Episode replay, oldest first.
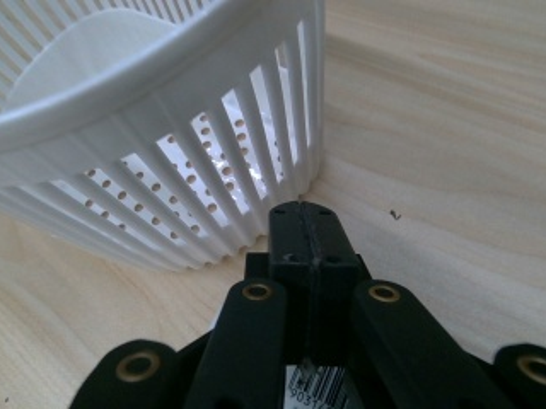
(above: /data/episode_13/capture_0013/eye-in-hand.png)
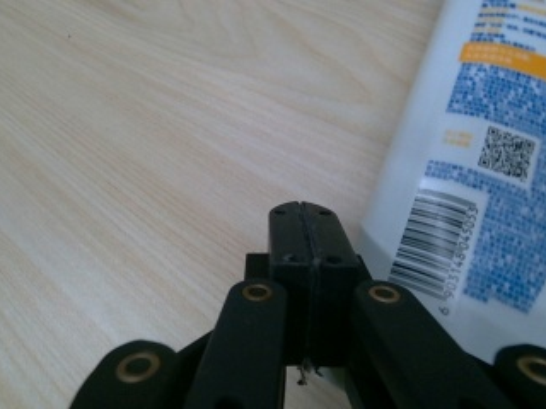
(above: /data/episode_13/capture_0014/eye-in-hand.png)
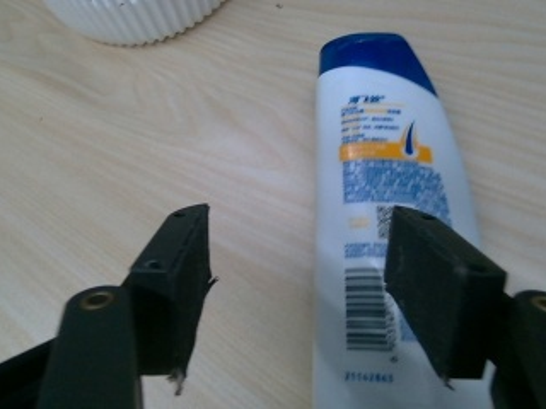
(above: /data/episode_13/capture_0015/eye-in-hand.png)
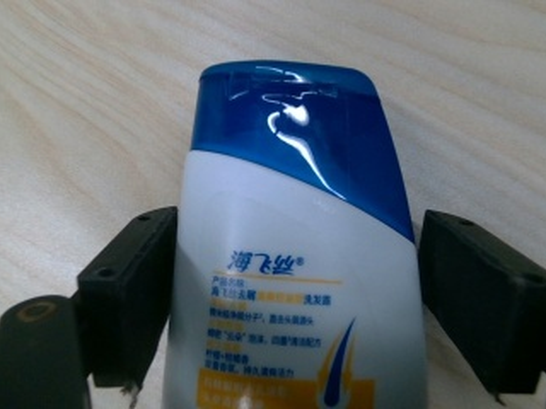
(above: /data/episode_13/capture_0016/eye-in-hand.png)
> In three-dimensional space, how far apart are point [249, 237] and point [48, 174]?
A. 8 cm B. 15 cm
A
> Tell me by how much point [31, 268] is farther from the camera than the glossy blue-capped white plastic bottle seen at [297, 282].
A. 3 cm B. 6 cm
A
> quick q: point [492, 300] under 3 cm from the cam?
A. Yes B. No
B
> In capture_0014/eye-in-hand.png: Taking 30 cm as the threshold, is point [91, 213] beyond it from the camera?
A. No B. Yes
A
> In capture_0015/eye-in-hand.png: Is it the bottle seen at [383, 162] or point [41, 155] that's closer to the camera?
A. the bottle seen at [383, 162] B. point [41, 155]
A
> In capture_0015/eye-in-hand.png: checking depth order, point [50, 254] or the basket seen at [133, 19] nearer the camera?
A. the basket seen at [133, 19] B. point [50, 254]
B
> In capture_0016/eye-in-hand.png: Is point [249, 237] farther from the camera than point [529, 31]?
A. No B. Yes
A
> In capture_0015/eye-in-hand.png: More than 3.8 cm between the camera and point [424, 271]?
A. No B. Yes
B
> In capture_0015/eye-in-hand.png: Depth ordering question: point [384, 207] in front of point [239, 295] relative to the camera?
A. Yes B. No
A
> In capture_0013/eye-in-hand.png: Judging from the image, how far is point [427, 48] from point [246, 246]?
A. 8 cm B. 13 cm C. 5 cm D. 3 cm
B
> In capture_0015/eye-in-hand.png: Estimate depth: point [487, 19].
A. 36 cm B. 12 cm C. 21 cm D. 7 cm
C
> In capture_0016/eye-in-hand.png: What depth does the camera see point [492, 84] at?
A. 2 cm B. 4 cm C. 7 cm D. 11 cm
D
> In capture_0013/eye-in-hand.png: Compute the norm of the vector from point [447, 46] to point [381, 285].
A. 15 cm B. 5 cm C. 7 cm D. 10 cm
A
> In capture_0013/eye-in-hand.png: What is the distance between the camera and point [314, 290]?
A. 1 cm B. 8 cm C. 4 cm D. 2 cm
B
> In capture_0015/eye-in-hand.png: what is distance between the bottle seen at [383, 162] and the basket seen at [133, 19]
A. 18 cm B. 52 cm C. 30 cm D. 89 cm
A
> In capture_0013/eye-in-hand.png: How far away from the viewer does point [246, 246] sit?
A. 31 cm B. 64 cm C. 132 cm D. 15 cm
D
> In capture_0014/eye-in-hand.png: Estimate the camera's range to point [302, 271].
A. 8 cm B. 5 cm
A
